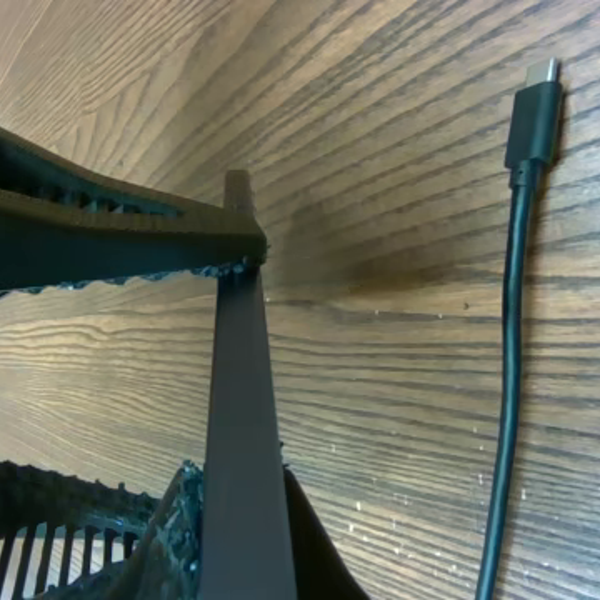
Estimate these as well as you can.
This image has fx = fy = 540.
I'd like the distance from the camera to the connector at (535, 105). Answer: 13.6 cm from the camera.
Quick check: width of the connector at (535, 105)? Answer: Maybe 1.1 cm.
